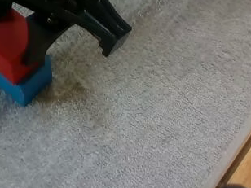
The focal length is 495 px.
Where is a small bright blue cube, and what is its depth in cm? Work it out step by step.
Location: (23, 86)
Edges: (0, 88), (51, 77)
Span in the image = √((51 - 0)² + (88 - 77)²) = 52 px
True span ≈ 4.7 cm
Distance from the camera = focal length × true span / span in the image = 495 × 4.7 / 52 = 44.7 cm
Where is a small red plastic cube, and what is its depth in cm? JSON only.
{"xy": [3, 45], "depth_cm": 37.2}
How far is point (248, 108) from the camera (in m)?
0.426
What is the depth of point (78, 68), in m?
0.465
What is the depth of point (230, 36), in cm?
46.8
